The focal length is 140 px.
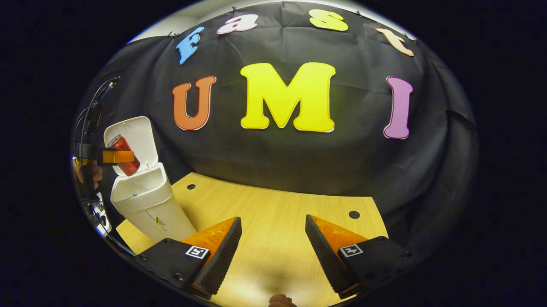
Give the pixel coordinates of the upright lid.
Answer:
(132, 136)

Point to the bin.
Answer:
[147,202]

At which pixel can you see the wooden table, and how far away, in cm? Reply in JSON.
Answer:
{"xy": [273, 213], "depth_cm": 53.1}

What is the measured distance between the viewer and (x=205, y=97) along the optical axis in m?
0.53

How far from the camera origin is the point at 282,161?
0.59m

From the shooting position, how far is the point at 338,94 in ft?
1.33

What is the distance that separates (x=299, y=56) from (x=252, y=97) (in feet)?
0.91

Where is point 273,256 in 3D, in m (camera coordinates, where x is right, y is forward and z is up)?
(-0.003, 0.326, -0.351)

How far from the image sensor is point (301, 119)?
481 millimetres

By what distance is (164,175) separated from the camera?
28.0 centimetres

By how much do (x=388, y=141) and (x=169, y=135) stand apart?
1192 millimetres

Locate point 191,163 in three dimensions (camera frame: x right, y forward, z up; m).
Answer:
(-0.524, 0.745, -0.034)

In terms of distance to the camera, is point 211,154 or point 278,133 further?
point 211,154

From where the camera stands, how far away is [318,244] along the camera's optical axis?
3.73 inches

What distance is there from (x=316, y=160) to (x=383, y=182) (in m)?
0.38

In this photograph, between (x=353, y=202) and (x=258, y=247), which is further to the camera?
(x=353, y=202)

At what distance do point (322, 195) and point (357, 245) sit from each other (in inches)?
24.38

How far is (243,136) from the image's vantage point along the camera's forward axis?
0.57m

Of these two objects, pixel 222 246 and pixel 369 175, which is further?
pixel 369 175

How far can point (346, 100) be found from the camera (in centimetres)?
40.6
